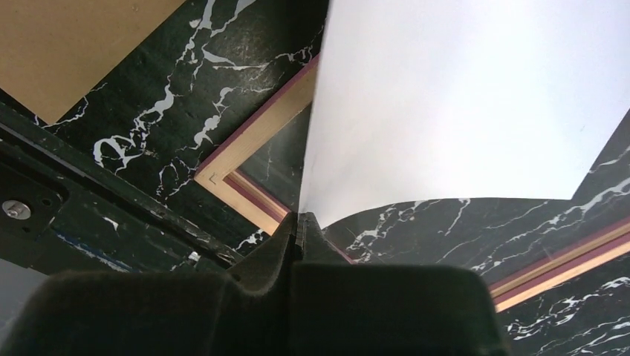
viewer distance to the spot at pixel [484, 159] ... 25.7 centimeters
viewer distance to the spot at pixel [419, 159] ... 25.2 centimeters
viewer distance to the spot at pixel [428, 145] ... 24.5 centimeters
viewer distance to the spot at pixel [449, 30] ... 19.8 centimeters
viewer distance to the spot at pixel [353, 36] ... 18.6 centimeters
